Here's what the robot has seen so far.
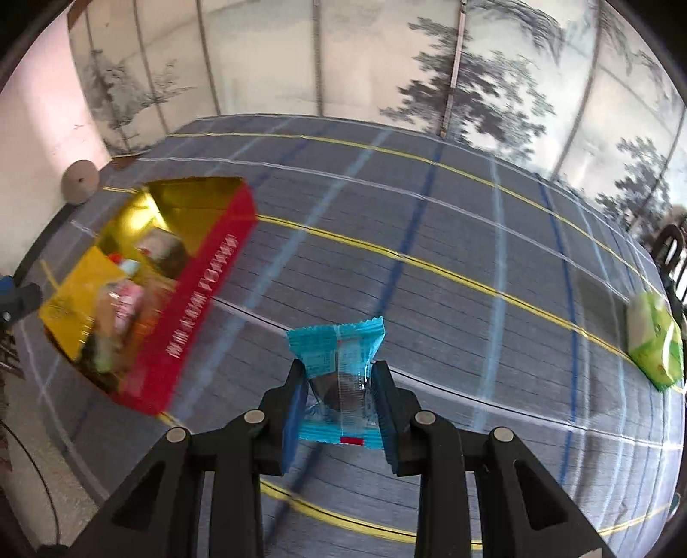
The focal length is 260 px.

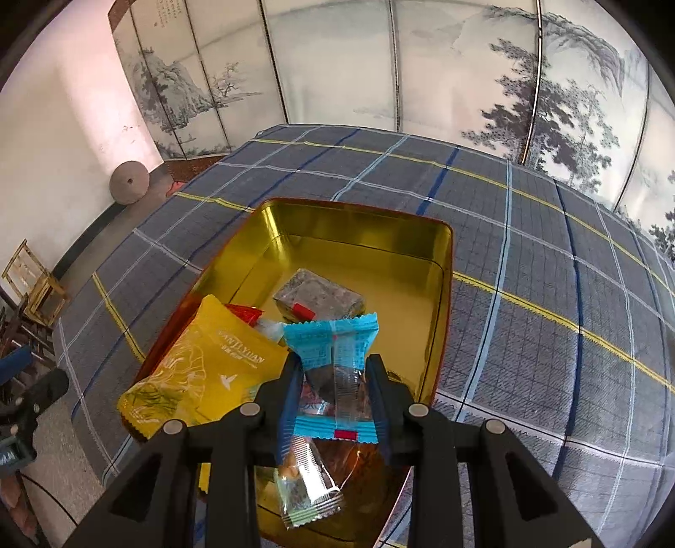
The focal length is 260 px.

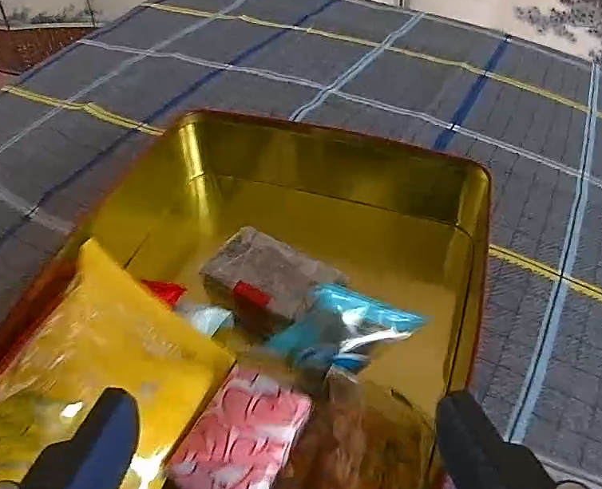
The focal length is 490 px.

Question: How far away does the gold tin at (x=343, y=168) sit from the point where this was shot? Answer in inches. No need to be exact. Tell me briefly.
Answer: 11 inches, roughly.

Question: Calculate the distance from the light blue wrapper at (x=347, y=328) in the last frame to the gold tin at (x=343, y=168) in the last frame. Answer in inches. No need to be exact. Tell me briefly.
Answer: They're about 5 inches apart.

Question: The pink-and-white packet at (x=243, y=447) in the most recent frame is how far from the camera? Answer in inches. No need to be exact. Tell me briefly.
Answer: About 6 inches from the camera.

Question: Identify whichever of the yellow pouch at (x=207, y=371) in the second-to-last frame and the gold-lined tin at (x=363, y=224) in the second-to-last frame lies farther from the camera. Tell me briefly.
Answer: The gold-lined tin is further away.

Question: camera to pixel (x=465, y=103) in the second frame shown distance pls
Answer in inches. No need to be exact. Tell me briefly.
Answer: Depth: 24 inches.

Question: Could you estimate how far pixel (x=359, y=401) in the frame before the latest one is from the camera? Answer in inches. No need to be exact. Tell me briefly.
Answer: Close to 4 inches.

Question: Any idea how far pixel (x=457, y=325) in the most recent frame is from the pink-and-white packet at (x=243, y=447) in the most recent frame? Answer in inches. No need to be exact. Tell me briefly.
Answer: That's roughly 5 inches.

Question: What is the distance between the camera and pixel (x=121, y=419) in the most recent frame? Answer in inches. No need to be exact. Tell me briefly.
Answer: It's about 4 inches away.

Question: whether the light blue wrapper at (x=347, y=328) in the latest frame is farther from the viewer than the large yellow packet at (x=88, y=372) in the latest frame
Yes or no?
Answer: yes

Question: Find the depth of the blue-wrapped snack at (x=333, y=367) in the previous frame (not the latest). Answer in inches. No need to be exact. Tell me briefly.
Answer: Roughly 4 inches from the viewpoint.

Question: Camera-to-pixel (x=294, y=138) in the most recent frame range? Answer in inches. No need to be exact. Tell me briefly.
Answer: 10 inches from the camera.

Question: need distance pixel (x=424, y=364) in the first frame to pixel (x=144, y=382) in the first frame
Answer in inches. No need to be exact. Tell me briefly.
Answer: Straight line: 8 inches.

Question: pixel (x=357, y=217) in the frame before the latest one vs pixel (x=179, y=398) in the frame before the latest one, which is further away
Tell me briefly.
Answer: Probably pixel (x=357, y=217) in the frame before the latest one.

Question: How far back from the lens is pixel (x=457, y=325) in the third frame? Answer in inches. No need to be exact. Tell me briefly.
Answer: Estimated at 9 inches.

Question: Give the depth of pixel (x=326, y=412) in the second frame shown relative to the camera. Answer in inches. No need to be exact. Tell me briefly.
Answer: Looks like 4 inches.

